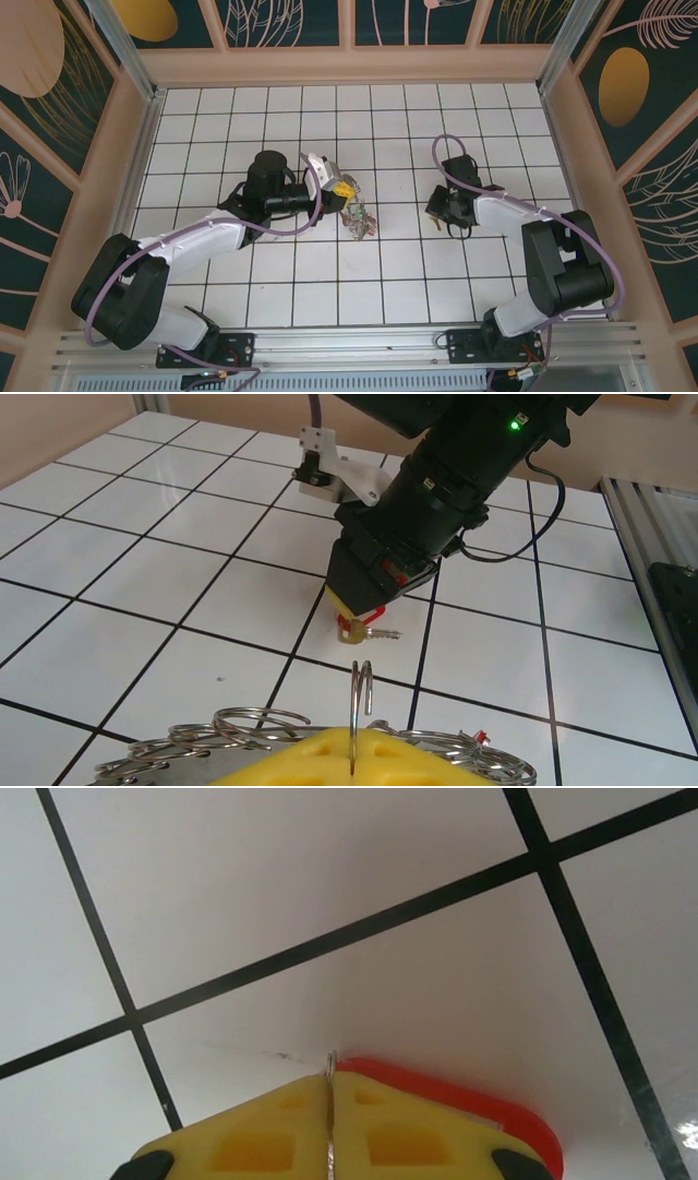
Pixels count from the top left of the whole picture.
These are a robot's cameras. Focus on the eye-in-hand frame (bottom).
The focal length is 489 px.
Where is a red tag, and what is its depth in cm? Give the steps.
Position in the image: (469, 1102)
Endpoints: (370, 1058), (562, 1154)
Size in pixels = sqrt((562 - 370)^2 + (1154 - 1058)^2) = 215 px
Real size: about 4.0 cm
Depth = focal length * real size / size in pixels = 489 * 4.0 / 215 = 9.1 cm
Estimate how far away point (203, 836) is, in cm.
10.9
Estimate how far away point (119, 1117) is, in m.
0.125
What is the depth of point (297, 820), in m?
0.102
